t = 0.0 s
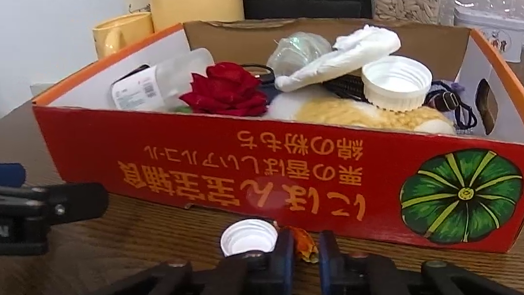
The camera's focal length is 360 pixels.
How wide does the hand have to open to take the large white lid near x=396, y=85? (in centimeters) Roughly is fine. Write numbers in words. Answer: Four centimetres.
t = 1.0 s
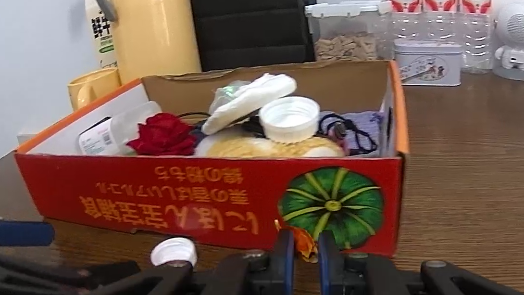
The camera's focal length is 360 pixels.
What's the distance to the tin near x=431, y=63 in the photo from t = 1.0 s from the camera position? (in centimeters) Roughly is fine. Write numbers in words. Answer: Fifty centimetres.
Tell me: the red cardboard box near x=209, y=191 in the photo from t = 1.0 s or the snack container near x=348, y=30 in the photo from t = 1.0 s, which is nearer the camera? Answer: The red cardboard box.
